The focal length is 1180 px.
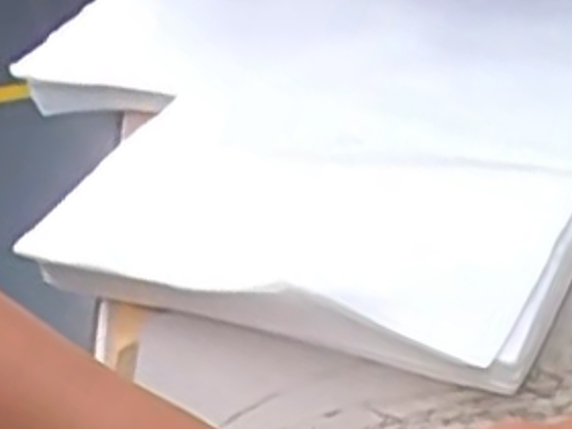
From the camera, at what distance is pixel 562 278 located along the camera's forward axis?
42.8 cm

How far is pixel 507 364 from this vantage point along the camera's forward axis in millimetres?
399

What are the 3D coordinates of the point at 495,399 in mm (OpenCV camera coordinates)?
(73, 64, 405)

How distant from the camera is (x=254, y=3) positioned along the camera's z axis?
664 millimetres

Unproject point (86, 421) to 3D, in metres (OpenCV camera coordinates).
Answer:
(-0.056, 0.059, 0.336)

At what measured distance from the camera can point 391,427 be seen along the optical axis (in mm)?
401

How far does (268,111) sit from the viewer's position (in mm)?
581

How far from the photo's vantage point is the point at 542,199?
47.1 centimetres

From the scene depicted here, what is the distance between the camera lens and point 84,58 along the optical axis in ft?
2.08

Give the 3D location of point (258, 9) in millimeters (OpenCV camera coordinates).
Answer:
(-15, -112, 659)

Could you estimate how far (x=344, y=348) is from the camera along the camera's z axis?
42.7cm

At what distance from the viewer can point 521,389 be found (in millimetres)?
408
